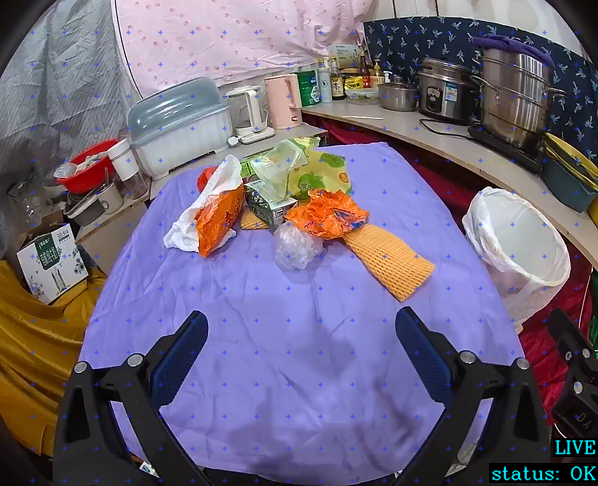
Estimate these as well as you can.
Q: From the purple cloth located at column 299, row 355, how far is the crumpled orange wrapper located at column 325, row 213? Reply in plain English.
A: roughly 0.178 m
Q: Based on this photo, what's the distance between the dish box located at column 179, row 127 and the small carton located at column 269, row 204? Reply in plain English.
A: Approximately 0.576 m.
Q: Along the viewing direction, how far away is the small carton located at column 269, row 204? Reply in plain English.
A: Close to 0.340 m.
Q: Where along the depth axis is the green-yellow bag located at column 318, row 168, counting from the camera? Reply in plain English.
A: Roughly 0.366 m.
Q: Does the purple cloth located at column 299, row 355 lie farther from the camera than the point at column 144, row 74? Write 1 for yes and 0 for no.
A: 0
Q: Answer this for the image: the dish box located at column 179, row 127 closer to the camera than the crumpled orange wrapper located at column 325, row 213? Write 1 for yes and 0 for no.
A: 0
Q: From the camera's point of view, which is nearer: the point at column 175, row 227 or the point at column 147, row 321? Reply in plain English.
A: The point at column 147, row 321 is closest.
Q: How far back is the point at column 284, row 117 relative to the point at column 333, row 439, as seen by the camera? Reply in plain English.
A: Depth difference is 0.714 m.
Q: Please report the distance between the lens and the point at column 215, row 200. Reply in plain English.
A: Roughly 0.324 m from the viewpoint.
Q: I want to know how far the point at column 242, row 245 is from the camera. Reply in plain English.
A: The camera is 0.359 m from the point at column 242, row 245.
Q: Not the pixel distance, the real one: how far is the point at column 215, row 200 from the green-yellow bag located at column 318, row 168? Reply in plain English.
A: Somewhere around 0.172 m.
